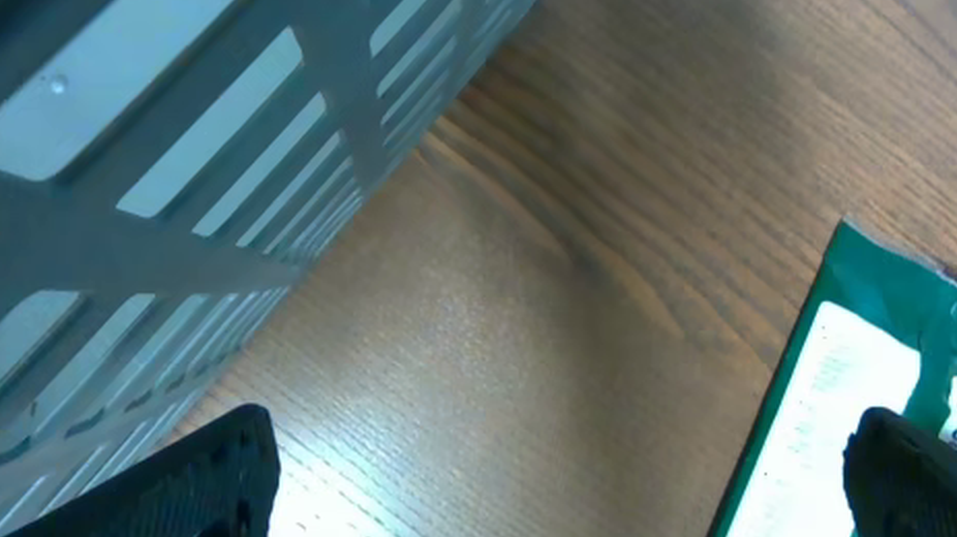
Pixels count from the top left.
Input: Please say distance from gripper finger tip until the pale green packet. Use cm. Digits only.
Output: 27
